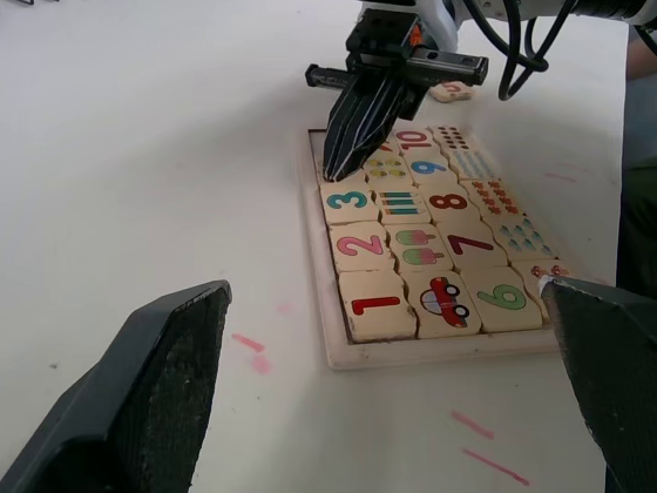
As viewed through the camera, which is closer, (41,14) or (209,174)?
(209,174)

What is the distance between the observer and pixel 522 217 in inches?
9.81

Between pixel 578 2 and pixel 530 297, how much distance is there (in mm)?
210

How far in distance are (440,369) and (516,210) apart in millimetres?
119

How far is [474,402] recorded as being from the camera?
167 millimetres

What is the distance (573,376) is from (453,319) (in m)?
0.102

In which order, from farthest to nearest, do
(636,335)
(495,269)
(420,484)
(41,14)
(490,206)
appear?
(41,14) > (490,206) > (495,269) > (420,484) > (636,335)

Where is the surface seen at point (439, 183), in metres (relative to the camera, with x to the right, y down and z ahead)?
(0.065, -0.037, 0.270)

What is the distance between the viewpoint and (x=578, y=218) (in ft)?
0.852

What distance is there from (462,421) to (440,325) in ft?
0.128

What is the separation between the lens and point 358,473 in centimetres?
14.6

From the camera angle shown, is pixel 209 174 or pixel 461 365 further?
pixel 209 174

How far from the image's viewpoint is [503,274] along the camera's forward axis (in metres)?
0.212

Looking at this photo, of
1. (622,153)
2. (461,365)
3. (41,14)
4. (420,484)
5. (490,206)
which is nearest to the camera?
(420,484)

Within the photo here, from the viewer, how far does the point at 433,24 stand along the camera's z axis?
0.259 m

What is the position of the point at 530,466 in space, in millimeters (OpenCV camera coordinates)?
(67, 73, 150)

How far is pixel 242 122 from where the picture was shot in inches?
12.69

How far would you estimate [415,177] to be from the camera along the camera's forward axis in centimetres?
27.3

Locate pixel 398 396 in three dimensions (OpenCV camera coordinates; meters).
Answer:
(0.026, 0.055, 0.167)

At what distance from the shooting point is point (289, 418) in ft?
0.521

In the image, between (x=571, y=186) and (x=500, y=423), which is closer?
(x=500, y=423)

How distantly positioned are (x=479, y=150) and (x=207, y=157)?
17.7cm

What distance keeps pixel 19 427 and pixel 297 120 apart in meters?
0.246
